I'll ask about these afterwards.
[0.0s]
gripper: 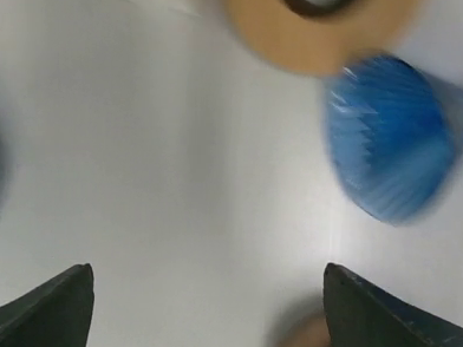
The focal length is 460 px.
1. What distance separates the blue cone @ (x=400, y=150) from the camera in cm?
Approximately 27.8 centimeters.
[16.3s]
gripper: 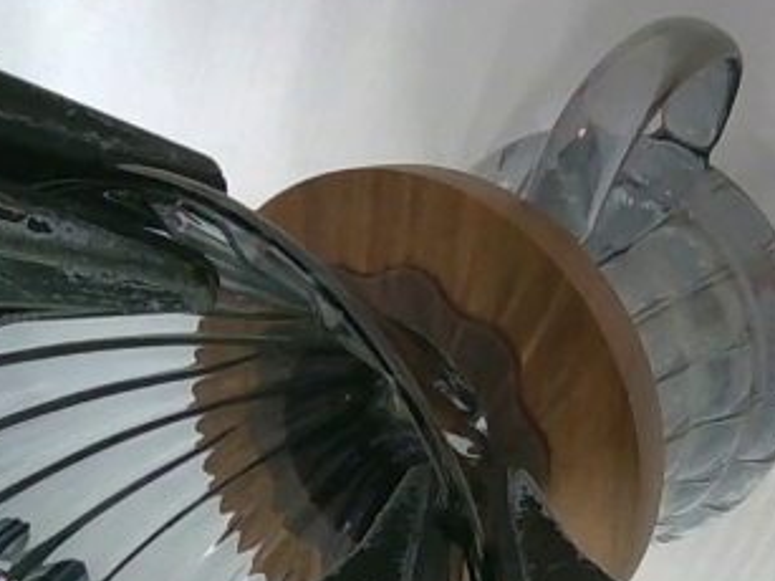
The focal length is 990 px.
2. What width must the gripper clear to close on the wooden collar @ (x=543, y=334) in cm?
Approximately 2.9 centimeters.
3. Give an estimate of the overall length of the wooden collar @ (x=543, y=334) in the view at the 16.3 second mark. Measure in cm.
Approximately 7.3 centimeters.
